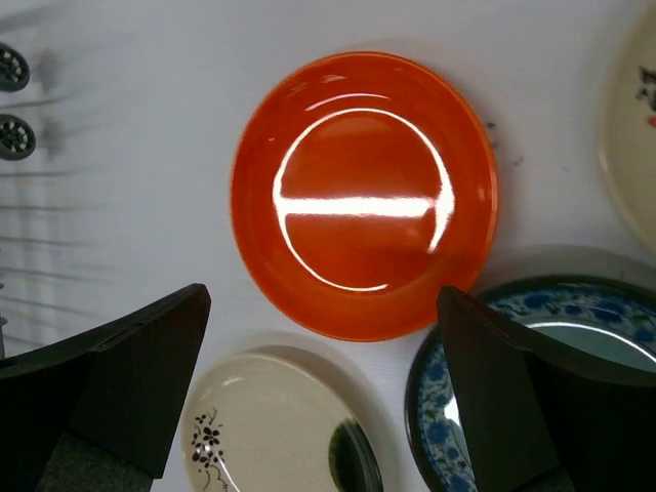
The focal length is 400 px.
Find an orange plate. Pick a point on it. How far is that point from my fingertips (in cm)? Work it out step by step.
Where the fingertips would meet: pixel (321, 294), depth ≈ 14.9 cm
Orange plate: pixel (365, 190), depth ≈ 22.0 cm
Forward = object depth − fingertip depth = 22.0 − 14.9 = 7.1 cm
Right of the fingertips ≈ 2.1 cm
Down from the fingertips ≈ -4.8 cm
Straight-line distance = √(forward² + right² + down²) = √(7.1² + 2.1² + (-4.8)²) = 8.8 cm
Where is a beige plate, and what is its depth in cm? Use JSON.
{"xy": [627, 149], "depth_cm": 16.8}
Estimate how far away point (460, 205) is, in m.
0.198
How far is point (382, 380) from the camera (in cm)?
23.1
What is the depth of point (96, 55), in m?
0.299
